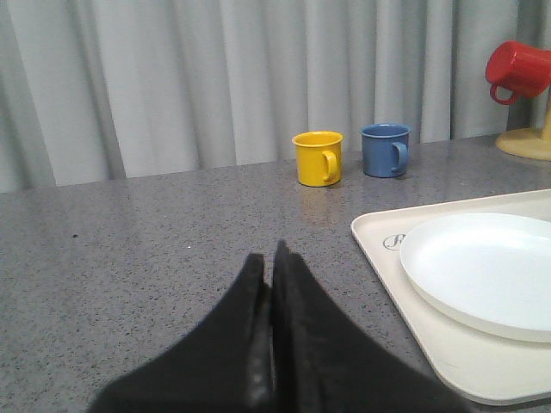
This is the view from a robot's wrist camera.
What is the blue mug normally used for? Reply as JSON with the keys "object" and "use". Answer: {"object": "blue mug", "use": "holding drinks such as coffee or tea"}
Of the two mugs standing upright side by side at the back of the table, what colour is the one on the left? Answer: The mug on the left is yellow.
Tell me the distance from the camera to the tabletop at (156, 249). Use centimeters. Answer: 50.5
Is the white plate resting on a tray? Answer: Yes, it's on a tray.
